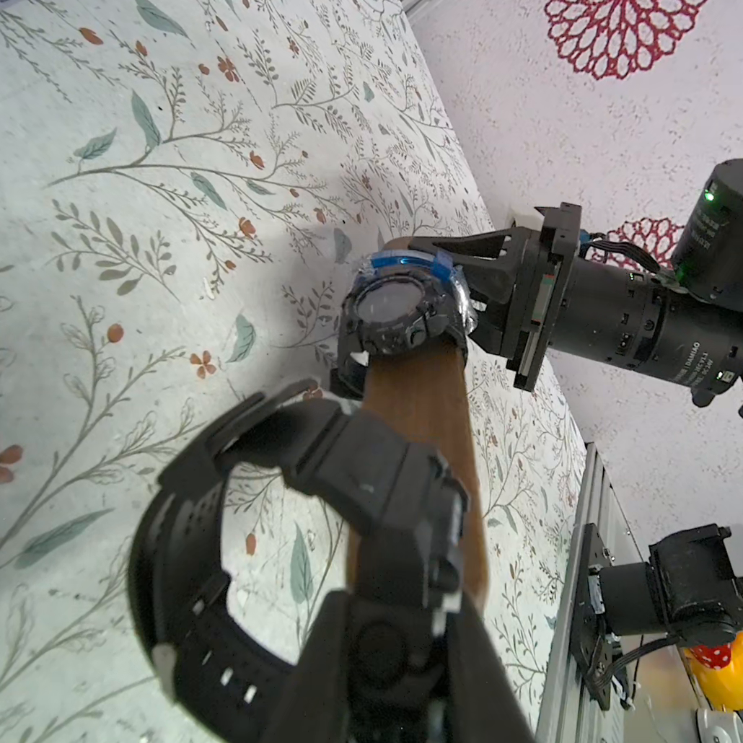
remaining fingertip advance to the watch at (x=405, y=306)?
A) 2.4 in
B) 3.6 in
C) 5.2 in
C
